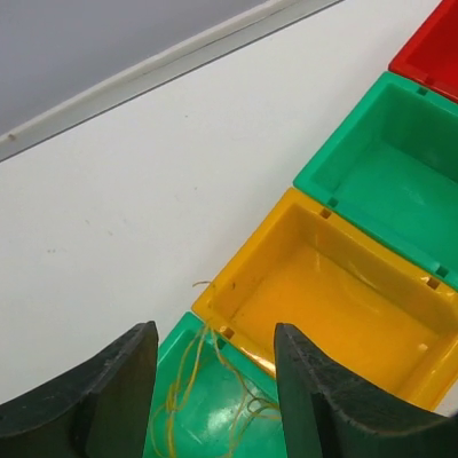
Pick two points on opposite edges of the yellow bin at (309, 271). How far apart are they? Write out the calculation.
Actual size ~ 17.9 cm
Opposite edges: (238, 252), (449, 387)
Apparent size = sqrt((449 - 238)**2 + (387 - 252)**2) = 250 px
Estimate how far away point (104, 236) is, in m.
0.439
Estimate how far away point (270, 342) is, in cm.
38.0
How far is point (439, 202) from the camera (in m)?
0.385
